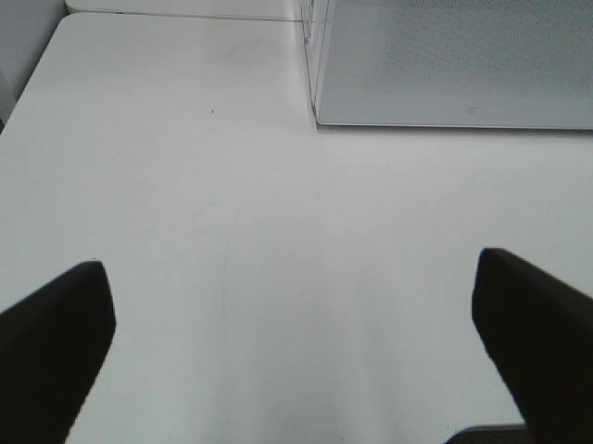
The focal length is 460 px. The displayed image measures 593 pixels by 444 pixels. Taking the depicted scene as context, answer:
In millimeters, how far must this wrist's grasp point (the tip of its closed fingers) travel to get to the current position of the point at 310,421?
241

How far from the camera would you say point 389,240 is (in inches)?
17.19

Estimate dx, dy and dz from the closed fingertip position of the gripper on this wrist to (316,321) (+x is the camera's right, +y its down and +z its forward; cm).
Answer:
(1.8, 6.7, 25.7)

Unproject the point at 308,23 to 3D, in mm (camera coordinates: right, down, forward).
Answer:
(17, -233, 600)

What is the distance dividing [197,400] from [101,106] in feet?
1.200

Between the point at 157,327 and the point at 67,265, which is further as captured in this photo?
the point at 67,265

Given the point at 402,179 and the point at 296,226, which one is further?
the point at 402,179

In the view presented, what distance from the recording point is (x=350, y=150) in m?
0.517

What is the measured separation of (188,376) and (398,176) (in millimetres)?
291

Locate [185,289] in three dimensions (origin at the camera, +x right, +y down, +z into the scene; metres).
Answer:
(-0.093, 0.075, 0.390)

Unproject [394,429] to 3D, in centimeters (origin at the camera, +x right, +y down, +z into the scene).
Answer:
(7.0, 16.2, 32.8)

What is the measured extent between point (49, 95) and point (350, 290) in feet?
1.392

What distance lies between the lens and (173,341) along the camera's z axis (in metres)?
0.359

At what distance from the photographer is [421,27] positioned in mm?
436

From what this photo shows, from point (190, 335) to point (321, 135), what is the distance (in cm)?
27.3

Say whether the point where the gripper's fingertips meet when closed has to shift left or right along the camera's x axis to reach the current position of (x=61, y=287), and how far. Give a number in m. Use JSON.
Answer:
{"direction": "left", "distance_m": 0.051}

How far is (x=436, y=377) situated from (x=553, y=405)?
0.283 m

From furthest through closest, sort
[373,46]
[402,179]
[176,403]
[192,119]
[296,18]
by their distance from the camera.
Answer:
[296,18], [192,119], [402,179], [373,46], [176,403]

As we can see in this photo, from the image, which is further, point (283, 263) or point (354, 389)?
point (283, 263)

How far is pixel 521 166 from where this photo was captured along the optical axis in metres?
0.514

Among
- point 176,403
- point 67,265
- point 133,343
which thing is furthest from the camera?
point 67,265

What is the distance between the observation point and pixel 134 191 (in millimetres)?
460

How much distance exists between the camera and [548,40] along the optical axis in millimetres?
453

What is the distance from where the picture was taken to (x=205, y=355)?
35.4 cm

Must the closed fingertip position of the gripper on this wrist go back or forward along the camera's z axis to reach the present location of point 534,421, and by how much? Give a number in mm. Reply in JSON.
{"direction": "back", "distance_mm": 21}

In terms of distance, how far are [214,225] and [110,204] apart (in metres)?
0.104

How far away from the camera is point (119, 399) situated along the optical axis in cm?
32.9
